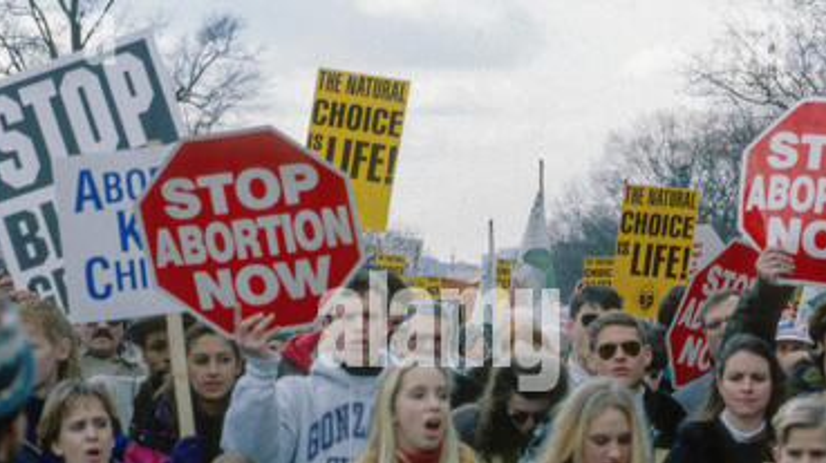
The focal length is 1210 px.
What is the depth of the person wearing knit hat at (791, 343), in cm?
732.6
